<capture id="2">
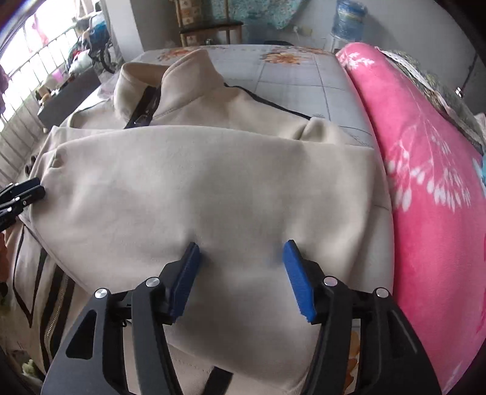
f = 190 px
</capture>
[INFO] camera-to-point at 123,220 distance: 12.9 centimetres.
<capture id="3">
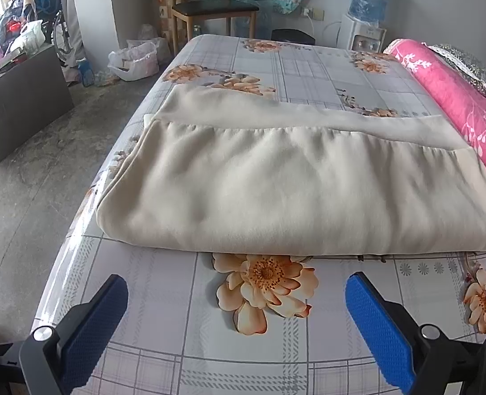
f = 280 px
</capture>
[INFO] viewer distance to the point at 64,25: 135.0 centimetres.
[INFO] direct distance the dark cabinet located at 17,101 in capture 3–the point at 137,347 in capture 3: 140.7 centimetres.
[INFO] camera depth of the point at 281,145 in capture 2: 14.8 centimetres.
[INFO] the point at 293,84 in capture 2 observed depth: 23.4 centimetres.
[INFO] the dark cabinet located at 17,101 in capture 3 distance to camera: 94.4 centimetres.
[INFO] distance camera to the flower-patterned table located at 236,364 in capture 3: 18.6 centimetres.
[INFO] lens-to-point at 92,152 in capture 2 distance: 16.8 centimetres.
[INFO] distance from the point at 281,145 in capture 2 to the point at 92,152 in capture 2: 21.4 centimetres.
